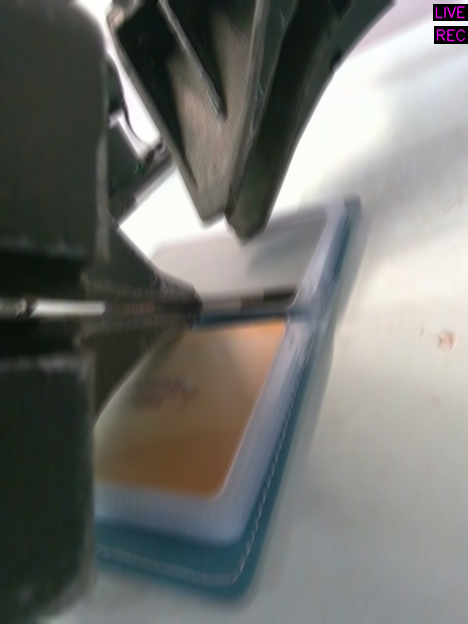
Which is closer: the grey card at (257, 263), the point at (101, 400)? the point at (101, 400)
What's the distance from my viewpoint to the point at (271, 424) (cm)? 9.6 centimeters
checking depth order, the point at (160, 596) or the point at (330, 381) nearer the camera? the point at (160, 596)
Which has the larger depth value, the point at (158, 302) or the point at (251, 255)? the point at (251, 255)
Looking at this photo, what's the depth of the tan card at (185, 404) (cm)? 11.0 centimeters
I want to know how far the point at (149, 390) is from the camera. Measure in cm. 12.1 centimeters
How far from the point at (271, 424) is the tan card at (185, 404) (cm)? 2.6 centimeters
